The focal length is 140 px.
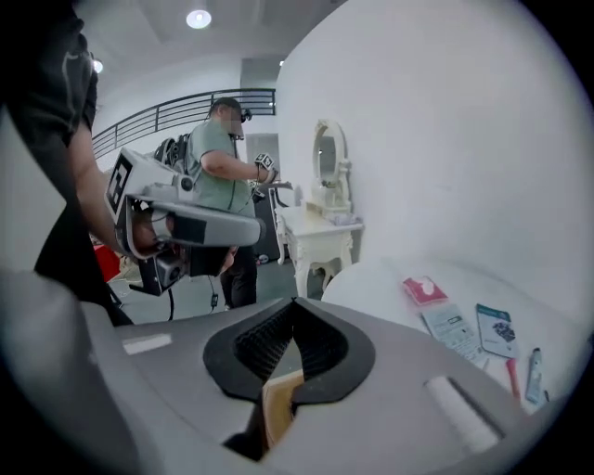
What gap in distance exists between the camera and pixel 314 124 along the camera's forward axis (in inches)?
49.97

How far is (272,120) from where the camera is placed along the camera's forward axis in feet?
9.554

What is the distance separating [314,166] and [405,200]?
1.036 meters

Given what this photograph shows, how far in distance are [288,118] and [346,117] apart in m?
1.760

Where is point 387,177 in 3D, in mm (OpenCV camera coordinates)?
(485, -302, 645)

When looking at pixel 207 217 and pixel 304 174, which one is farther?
pixel 304 174

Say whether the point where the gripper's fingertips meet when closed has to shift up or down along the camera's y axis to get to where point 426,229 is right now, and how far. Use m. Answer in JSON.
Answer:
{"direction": "up", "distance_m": 0.072}

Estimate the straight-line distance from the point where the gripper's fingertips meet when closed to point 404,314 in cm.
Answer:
29.4

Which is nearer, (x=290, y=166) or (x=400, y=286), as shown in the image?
(x=400, y=286)

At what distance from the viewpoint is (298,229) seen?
850 millimetres

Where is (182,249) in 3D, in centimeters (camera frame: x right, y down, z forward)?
(-14.0, 1.9, 14.3)

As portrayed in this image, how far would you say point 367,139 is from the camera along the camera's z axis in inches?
27.89

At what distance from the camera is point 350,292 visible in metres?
0.324

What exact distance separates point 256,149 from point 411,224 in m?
3.546

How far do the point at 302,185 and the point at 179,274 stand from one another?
1.904 meters

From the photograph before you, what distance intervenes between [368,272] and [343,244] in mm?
522

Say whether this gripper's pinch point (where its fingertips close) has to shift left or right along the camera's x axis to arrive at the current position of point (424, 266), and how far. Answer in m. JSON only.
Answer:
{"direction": "right", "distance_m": 0.442}

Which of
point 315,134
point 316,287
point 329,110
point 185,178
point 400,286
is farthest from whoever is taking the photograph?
point 316,287

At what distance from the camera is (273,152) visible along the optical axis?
3.174 m

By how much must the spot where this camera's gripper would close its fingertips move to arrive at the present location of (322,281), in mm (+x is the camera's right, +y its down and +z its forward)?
(298, 487, 1420)

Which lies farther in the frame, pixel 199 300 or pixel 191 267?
pixel 199 300

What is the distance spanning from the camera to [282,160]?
2.783 metres

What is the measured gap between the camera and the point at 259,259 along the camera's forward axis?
1972mm

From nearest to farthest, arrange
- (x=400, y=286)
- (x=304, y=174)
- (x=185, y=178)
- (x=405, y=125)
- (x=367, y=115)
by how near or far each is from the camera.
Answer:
1. (x=185, y=178)
2. (x=400, y=286)
3. (x=405, y=125)
4. (x=367, y=115)
5. (x=304, y=174)

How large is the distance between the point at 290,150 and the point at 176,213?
2.547 metres

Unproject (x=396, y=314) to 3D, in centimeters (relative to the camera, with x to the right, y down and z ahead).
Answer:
(21.2, 17.2, 23.6)

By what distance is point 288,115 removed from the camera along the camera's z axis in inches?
78.77
